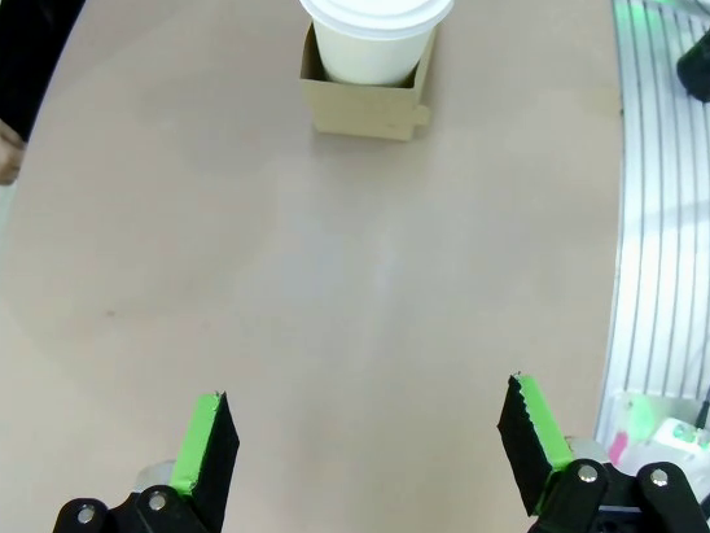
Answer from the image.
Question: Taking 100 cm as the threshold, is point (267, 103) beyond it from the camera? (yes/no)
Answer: No.

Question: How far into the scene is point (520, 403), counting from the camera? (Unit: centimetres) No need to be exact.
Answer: 12

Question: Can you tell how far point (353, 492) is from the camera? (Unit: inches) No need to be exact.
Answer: 14

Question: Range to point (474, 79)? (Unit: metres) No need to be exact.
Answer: 0.40

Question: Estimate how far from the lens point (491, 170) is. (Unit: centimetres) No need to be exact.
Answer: 39

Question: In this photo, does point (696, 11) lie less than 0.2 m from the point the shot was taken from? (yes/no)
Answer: No.

